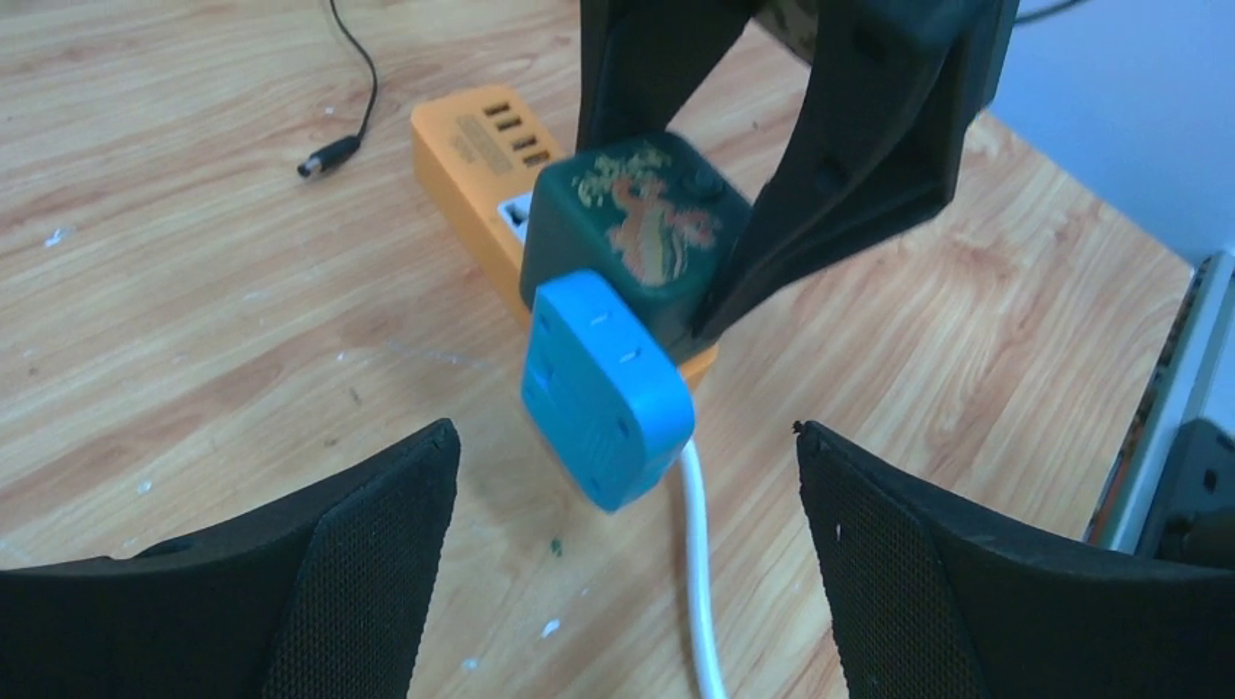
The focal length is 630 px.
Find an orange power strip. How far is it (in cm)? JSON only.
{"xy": [482, 141], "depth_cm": 25.7}
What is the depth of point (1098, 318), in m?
0.37
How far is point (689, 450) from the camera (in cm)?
23.8
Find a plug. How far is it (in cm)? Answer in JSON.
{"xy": [606, 392], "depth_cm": 15.4}
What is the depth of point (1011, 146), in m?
0.45
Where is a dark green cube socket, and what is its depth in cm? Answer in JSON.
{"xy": [637, 217], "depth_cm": 17.3}
